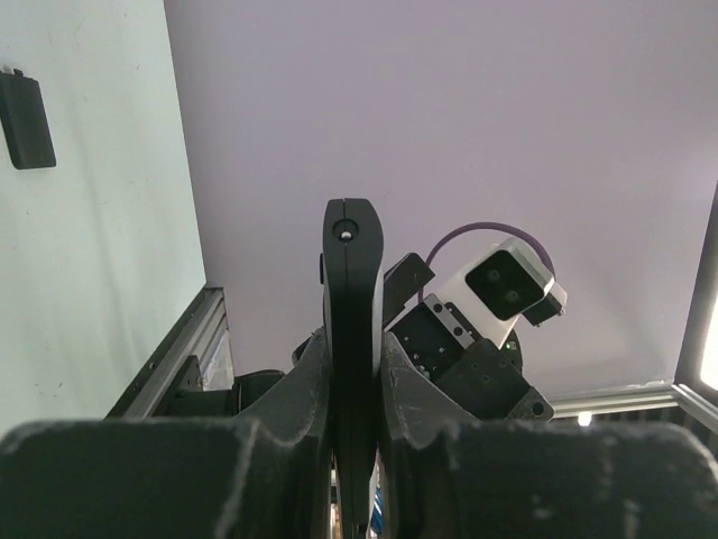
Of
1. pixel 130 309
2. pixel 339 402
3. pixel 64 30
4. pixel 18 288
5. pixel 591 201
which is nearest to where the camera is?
pixel 339 402

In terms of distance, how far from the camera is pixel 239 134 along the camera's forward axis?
0.688 meters

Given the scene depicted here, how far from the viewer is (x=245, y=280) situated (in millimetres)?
766

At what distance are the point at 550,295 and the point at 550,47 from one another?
572 mm

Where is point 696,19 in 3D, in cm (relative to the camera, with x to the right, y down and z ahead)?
(52.8, -40.1, 69.0)

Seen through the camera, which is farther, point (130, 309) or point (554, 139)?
point (554, 139)

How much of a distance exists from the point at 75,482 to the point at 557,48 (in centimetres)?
81.9

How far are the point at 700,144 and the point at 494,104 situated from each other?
38.3cm

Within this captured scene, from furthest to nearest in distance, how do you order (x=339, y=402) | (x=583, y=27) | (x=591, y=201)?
(x=591, y=201) > (x=583, y=27) > (x=339, y=402)

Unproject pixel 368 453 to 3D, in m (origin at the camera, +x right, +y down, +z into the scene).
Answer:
(0.001, 0.042, 0.102)

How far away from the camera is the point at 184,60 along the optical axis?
2.121ft

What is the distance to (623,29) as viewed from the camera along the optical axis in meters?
0.684

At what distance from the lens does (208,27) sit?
2.092ft

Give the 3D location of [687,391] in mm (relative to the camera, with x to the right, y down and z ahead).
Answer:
(670, 244, 896)

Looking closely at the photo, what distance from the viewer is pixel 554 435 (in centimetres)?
3.8

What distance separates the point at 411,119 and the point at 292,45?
213 millimetres

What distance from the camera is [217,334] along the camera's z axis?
709 millimetres

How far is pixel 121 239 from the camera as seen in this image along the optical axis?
0.408m

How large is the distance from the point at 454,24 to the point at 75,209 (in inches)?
23.33

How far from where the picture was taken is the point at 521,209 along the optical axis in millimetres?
768

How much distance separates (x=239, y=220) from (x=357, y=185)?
0.672 ft

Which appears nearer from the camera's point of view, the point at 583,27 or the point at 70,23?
the point at 70,23
